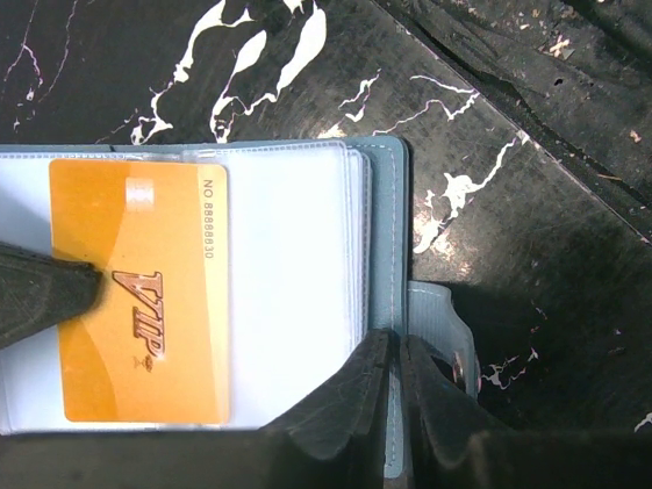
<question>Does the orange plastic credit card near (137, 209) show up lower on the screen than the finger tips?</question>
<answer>No</answer>
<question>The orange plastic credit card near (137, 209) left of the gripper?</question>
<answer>Yes</answer>
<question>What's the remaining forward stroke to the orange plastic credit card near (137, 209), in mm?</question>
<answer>Roughly 35 mm</answer>
